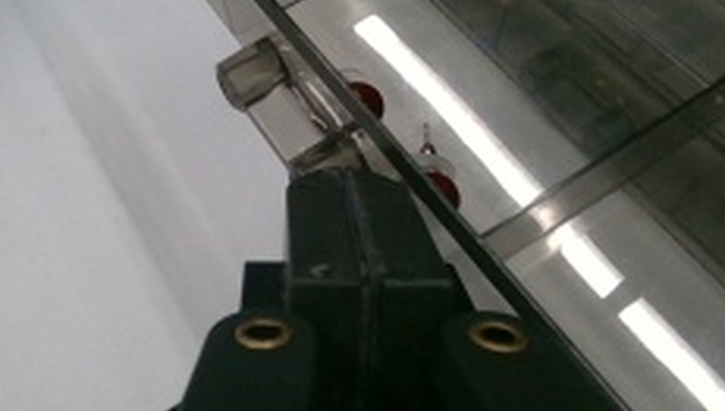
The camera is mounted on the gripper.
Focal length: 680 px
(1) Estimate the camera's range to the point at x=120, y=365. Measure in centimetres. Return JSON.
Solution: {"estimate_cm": 17.1}
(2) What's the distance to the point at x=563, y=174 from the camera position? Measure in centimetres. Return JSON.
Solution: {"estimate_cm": 20.3}
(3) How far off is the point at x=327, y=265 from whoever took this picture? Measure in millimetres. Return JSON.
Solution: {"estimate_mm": 78}
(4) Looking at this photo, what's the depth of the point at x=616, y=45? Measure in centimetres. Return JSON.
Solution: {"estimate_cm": 17.7}
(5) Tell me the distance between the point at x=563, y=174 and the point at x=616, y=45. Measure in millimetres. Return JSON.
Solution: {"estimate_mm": 41}
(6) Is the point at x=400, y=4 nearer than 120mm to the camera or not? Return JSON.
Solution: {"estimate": false}
